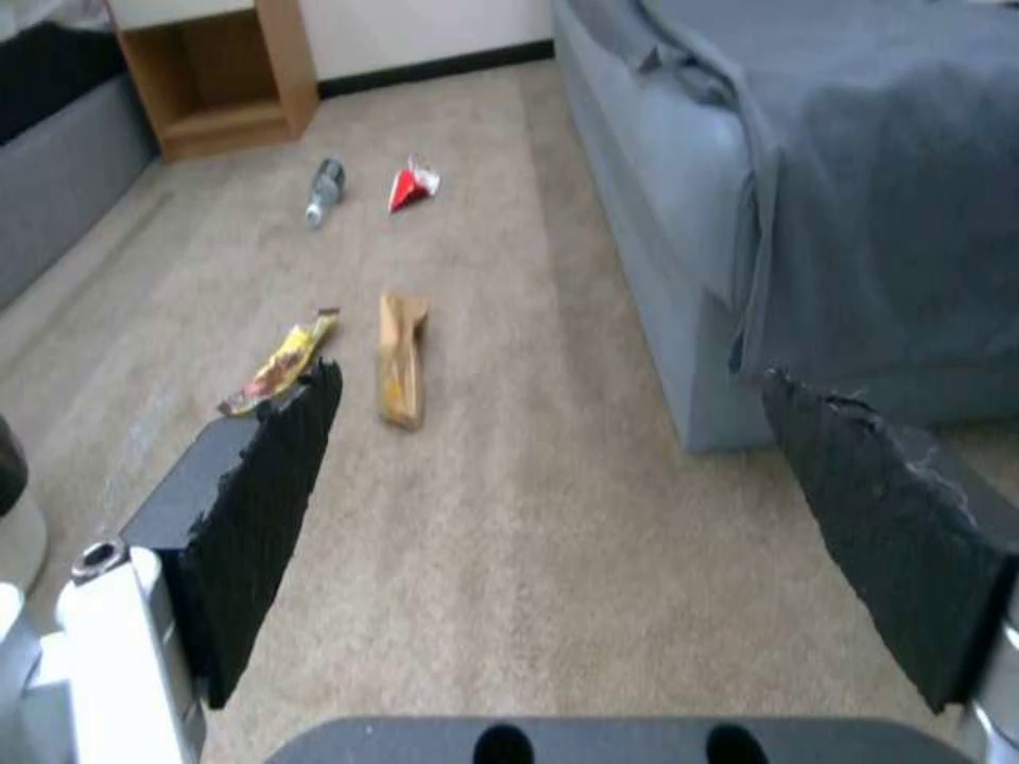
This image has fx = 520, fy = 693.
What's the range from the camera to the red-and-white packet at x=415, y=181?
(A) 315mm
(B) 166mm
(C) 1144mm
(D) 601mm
C
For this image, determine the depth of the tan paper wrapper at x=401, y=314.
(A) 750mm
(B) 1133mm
A
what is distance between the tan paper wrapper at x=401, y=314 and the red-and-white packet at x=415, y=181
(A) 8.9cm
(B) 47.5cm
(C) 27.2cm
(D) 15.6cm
B
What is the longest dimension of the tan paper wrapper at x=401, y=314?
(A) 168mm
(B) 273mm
A
